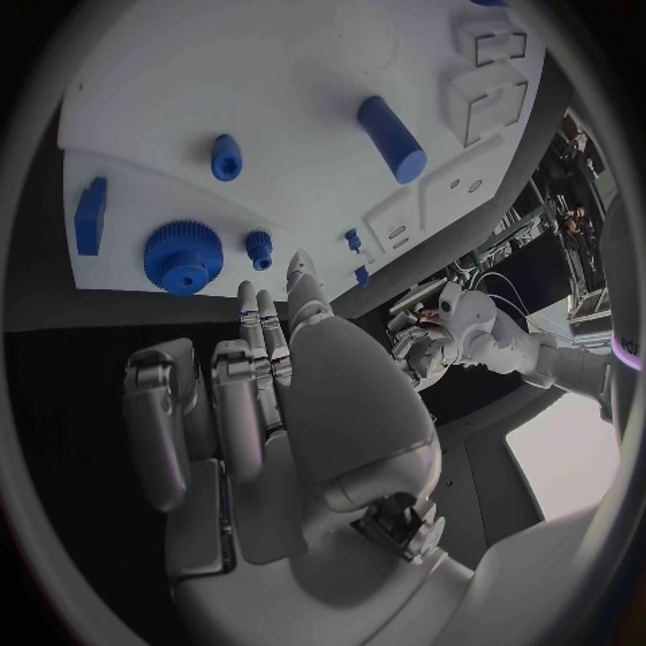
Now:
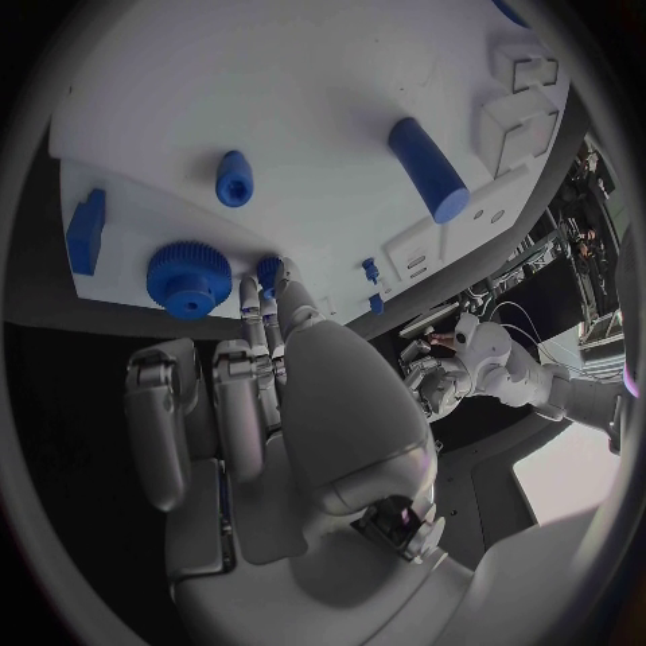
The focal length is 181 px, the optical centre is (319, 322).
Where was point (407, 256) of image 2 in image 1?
[387, 226]
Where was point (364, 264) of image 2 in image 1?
[346, 235]
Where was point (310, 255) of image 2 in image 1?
[294, 226]
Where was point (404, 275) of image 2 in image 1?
[387, 246]
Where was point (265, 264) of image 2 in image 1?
[254, 238]
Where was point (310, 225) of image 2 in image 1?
[293, 198]
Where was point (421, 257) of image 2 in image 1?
[402, 227]
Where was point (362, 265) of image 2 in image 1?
[345, 236]
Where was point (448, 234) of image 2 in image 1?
[427, 204]
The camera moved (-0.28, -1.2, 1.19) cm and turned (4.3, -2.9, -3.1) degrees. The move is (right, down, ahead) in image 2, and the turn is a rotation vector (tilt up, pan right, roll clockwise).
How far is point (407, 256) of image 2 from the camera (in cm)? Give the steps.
Match in image 1: (387, 226)
Lens distortion: too large to triangulate
Depth by eye ≈ 17.7 cm
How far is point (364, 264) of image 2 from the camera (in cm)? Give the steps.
Match in image 1: (346, 235)
Lens distortion: too large to triangulate
Depth by eye ≈ 17.8 cm
